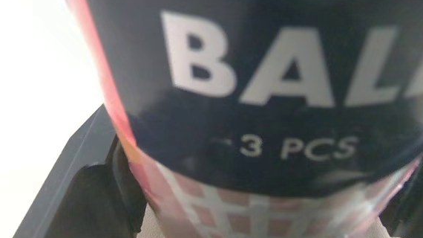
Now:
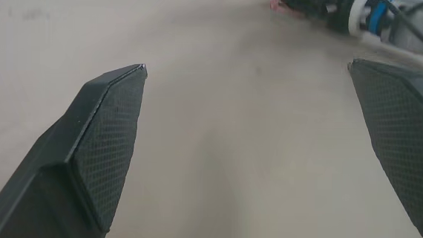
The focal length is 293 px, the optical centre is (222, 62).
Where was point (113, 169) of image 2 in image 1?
on the gripper
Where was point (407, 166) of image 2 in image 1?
on the gripper
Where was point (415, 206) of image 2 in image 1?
on the gripper
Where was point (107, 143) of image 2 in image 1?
on the gripper
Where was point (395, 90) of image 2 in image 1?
on the gripper
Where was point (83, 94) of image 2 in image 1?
on the gripper
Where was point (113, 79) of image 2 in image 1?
on the gripper
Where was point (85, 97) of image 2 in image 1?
on the gripper
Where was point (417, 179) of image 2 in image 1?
on the gripper
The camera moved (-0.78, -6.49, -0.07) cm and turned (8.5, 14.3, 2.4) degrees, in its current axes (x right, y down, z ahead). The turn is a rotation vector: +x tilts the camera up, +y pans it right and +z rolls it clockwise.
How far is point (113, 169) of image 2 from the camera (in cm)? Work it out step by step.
In image 1: it moves with the camera, so can't triangulate
Estimated depth ≈ 7.1 cm
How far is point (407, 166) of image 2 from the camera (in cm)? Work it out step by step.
In image 1: it moves with the camera, so can't triangulate
Estimated depth ≈ 7.0 cm
